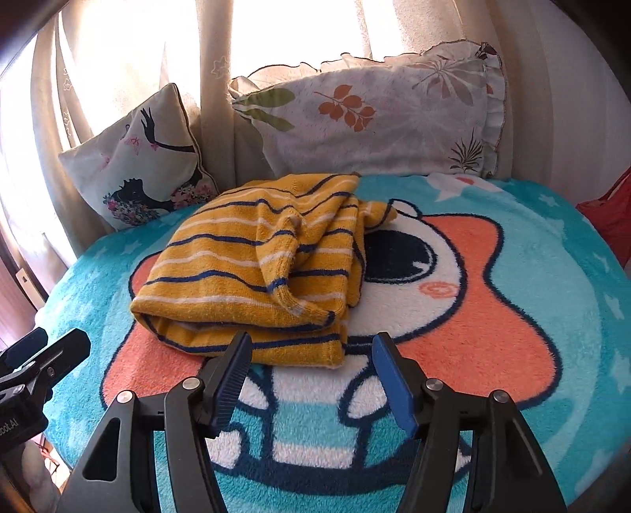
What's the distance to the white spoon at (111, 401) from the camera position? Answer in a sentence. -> This photo doesn't show any white spoon.
